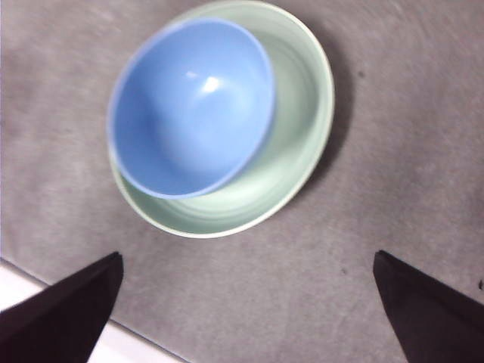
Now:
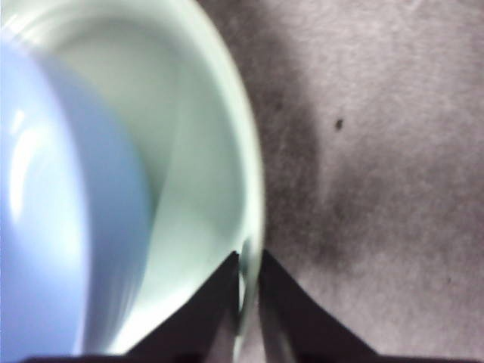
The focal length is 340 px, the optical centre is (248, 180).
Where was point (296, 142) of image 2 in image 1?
[340, 82]
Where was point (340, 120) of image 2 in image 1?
[361, 72]
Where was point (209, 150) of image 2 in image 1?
[294, 90]
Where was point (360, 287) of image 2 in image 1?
[374, 144]
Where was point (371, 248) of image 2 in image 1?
[378, 125]
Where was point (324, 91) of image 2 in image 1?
[352, 59]
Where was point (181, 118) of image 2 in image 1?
[279, 77]
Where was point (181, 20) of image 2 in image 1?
[281, 33]
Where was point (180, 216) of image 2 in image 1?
[277, 124]
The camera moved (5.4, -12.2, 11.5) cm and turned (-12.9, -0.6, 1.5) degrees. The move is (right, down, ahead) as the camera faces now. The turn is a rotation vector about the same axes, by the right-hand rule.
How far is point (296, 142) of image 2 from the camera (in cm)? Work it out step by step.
Same point in image 1: (340, 82)
Lens distortion: small
Without the rotation = (340, 82) rotated by (12.9, 0.6, -1.5) degrees = (349, -12)
Shift in y = -12 − 142 = -154 px
Pixels from centre = -12 − 180 = -192 px
Depth = (focal length × move down − pixels from centre × move ahead) ÷ shift = (340 × (-12.2) − (-192) × 11.5) ÷ (-154) = (-4148 − (-2208)) ÷ (-154) = -1940 ÷ (-154) = 12.6 cm
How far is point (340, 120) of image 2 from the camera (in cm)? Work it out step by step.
Same point in image 1: (361, 72)
Lens distortion: small
Without the rotation = (361, 72) rotated by (12.9, 0.6, -1.5) degrees = (373, -25)
Shift in y = -25 − 120 = -145 px
Pixels from centre = -25 − 180 = -205 px
Depth = (focal length × move down − pixels from centre × move ahead) ÷ shift = (340 × (-12.2) − (-205) × 11.5) ÷ (-145) = (-4148 − (-2357.5)) ÷ (-145) = -1790.5 ÷ (-145) = 12.3 cm
